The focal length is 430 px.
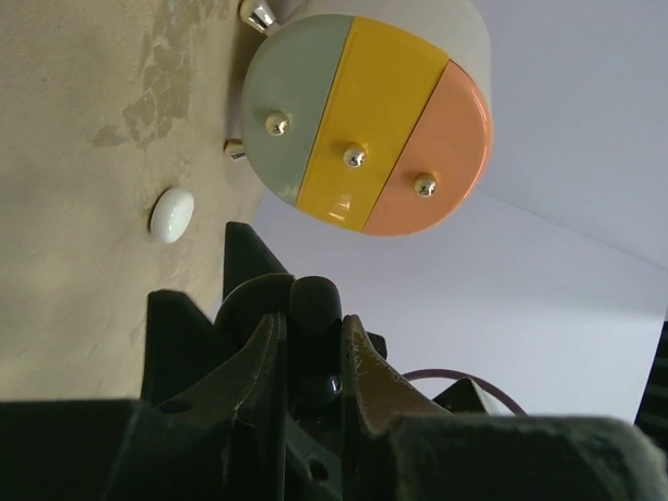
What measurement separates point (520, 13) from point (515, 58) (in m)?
0.068

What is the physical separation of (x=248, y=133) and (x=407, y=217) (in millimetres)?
184

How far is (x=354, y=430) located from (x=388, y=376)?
0.183 feet

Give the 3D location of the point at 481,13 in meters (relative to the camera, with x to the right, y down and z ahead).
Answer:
(0.174, -0.279, 0.493)

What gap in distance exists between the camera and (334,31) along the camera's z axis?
328mm

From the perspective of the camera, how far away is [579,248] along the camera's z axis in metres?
0.932

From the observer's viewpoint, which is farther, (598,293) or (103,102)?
(598,293)

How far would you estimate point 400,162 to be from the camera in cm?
39.9

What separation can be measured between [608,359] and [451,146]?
0.782 metres

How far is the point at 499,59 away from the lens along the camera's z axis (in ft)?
1.793

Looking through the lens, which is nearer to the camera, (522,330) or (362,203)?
(362,203)

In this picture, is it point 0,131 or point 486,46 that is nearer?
point 0,131

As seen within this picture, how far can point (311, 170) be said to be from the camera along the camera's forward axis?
17.16 inches

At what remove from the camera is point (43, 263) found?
234mm

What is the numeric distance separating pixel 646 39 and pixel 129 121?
51.8 cm

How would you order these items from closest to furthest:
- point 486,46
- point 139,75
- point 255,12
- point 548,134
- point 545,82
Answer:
point 139,75, point 255,12, point 486,46, point 545,82, point 548,134

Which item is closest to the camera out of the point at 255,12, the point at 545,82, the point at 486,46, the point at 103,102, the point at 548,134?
the point at 103,102

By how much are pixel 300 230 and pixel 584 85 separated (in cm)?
53.0

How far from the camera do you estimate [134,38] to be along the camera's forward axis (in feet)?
0.767

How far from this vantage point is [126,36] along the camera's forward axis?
0.225 metres

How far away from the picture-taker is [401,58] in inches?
12.97

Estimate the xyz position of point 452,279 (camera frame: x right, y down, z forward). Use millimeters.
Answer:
(245, 61, 876)

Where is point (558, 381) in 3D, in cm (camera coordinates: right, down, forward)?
(46.7, 27.3, 87.0)
